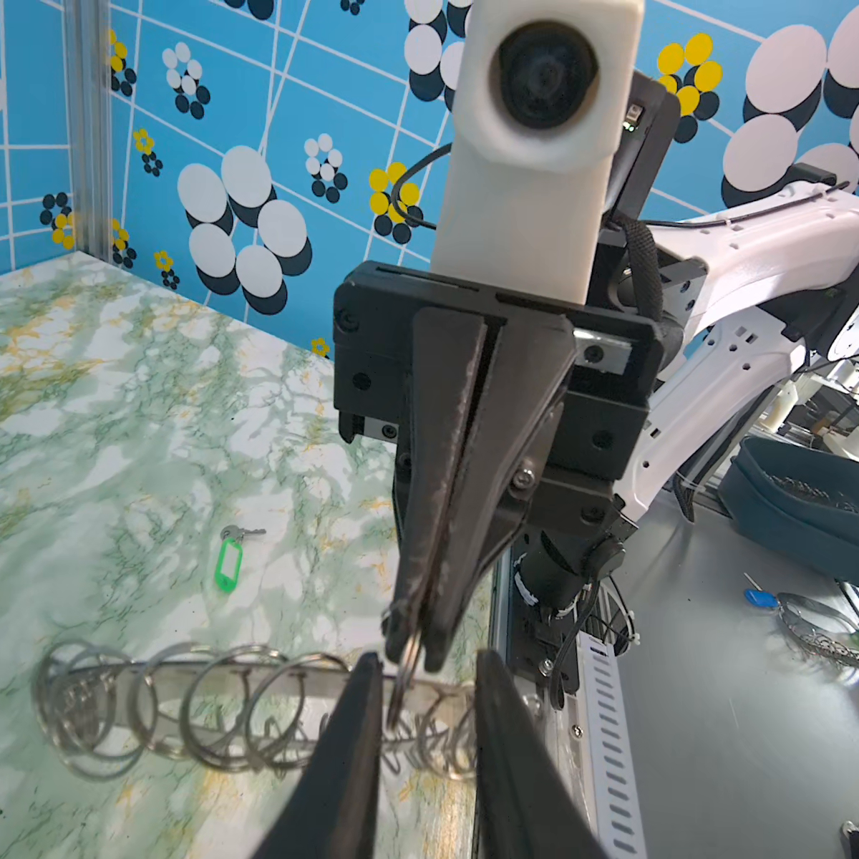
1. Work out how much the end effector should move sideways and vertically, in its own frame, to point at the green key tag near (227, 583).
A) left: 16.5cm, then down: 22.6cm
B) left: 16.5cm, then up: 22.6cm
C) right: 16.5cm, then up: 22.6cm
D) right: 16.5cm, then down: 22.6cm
A)
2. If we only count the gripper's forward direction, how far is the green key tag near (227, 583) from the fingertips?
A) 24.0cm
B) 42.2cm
A)
